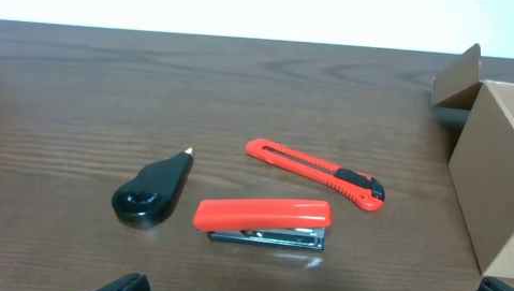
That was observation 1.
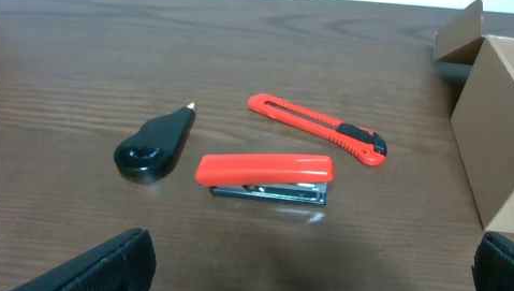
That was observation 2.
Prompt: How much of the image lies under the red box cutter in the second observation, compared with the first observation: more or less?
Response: more

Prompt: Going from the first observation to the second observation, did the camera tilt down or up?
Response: down

